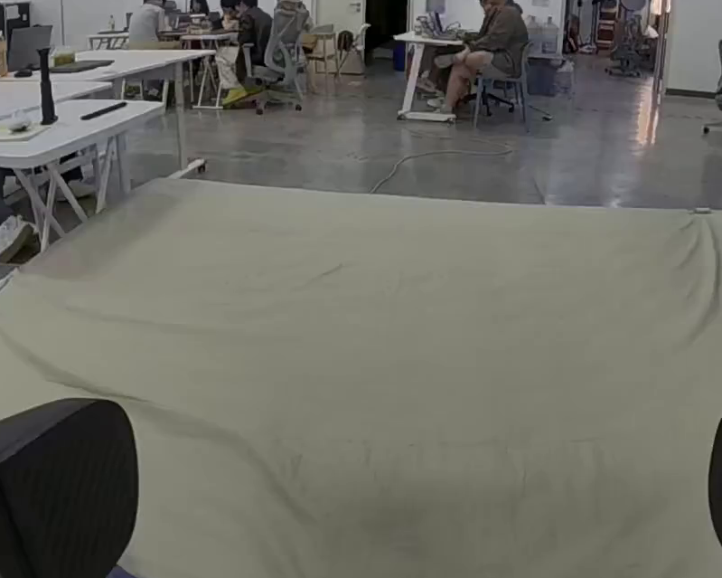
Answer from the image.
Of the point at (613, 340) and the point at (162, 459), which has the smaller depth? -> It looks like the point at (162, 459) is nearer.
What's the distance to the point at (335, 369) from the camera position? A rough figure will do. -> The point at (335, 369) sits about 82 centimeters away.
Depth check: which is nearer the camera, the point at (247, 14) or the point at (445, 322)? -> The point at (445, 322), it seems.
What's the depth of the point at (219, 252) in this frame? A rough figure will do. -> 114 centimeters.
